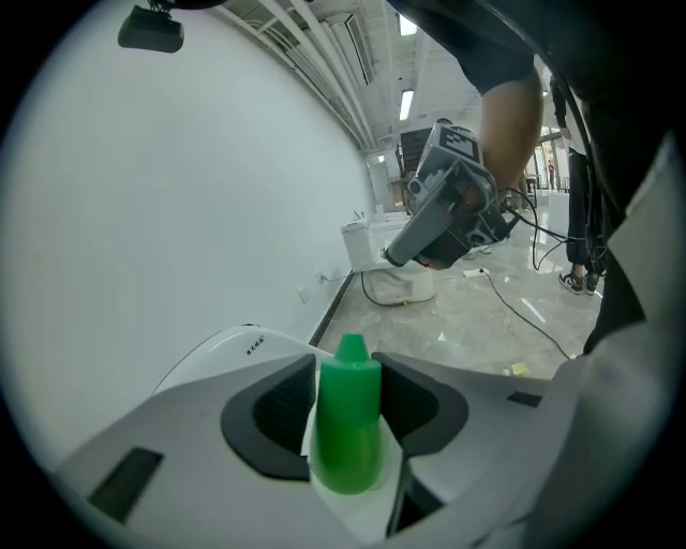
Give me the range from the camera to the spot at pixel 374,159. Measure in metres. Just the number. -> 4.55
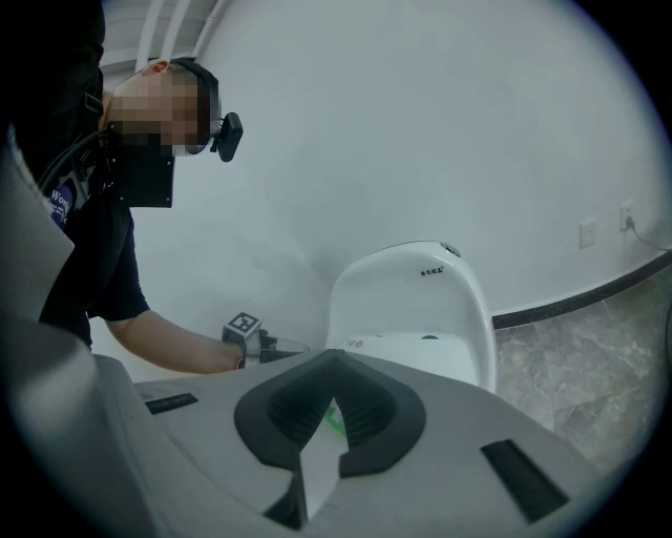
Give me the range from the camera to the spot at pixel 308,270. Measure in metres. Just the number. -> 0.94
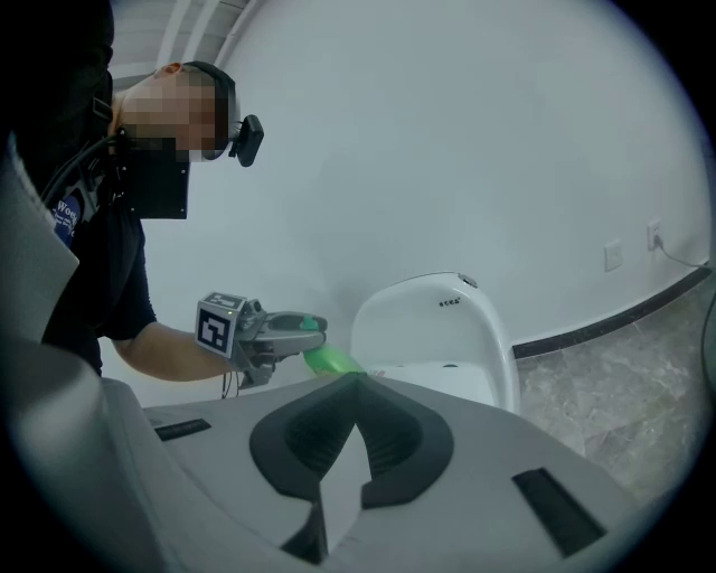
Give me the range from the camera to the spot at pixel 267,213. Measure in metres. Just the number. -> 0.84
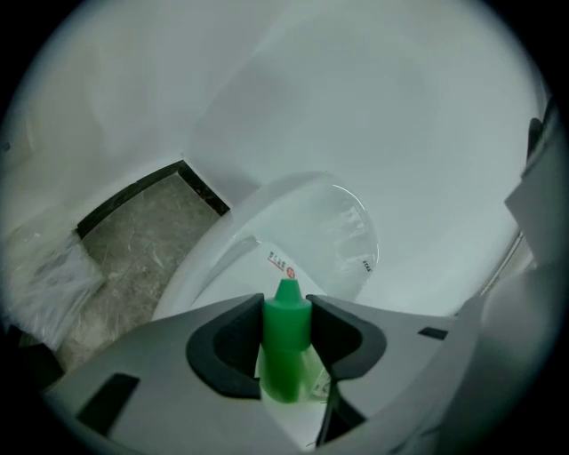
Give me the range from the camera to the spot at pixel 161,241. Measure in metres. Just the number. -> 0.59
